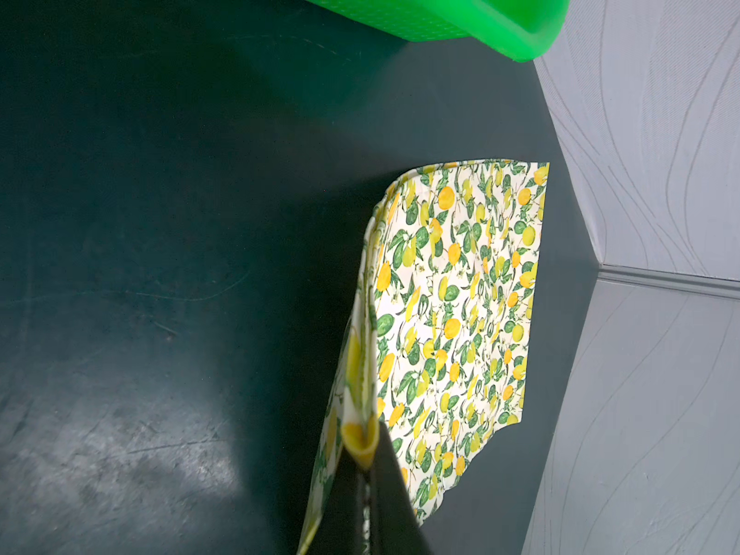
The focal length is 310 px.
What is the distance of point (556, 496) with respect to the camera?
64.8 centimetres

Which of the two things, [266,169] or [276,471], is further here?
[276,471]

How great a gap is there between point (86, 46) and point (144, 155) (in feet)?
0.140

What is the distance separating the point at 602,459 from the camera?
0.632m

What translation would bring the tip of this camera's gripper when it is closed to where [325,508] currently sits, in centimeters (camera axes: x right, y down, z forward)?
(-0.6, -0.4, -3.0)

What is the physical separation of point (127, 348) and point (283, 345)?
83 mm

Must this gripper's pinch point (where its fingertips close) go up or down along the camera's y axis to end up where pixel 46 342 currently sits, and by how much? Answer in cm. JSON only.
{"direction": "up", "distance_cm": 2.2}

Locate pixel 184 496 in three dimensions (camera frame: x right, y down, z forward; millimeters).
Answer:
(-106, 117, 179)

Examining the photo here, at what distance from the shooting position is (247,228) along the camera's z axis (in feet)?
0.592

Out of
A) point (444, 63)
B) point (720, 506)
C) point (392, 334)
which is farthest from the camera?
point (720, 506)

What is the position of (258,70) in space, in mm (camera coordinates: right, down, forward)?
(-63, -109, 171)

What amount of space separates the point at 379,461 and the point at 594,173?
61.8cm

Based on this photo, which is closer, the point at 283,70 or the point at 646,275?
the point at 283,70

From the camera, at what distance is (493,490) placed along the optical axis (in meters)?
0.483

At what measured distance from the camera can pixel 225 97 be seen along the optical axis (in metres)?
0.162

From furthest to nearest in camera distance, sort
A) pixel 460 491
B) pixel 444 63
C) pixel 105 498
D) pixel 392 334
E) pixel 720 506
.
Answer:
pixel 720 506, pixel 460 491, pixel 444 63, pixel 392 334, pixel 105 498

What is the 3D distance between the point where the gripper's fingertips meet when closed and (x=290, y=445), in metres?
0.151

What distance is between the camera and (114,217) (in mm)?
139

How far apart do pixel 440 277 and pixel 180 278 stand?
20.1cm

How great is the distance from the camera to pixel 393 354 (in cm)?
25.0

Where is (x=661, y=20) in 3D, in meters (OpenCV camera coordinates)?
(0.287, -0.237, 0.306)

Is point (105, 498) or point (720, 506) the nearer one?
point (105, 498)

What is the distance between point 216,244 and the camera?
0.170 m

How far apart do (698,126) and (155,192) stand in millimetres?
580

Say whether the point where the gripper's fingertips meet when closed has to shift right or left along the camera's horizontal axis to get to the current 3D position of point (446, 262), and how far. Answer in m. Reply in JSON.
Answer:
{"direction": "right", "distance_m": 0.072}

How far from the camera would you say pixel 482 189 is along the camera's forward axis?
309 mm

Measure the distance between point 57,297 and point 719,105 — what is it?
0.609 meters
